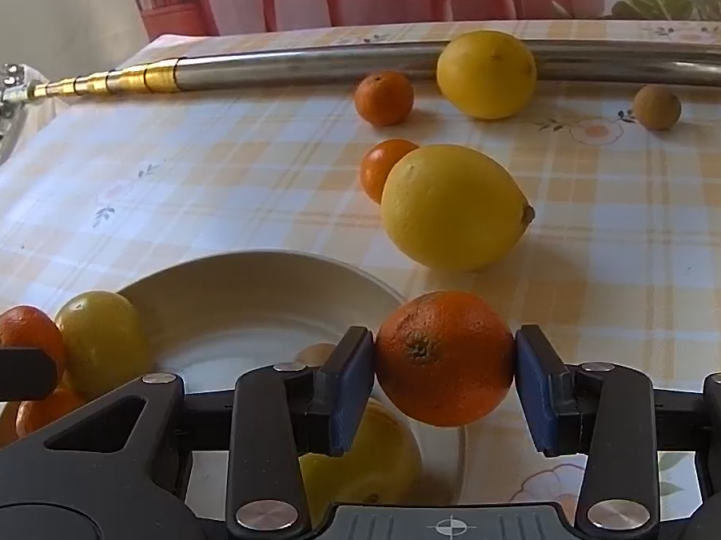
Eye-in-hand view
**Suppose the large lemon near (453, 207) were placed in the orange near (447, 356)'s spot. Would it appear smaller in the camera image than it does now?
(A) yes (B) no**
(B) no

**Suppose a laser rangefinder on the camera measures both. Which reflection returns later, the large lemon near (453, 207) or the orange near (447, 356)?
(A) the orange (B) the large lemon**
(B) the large lemon

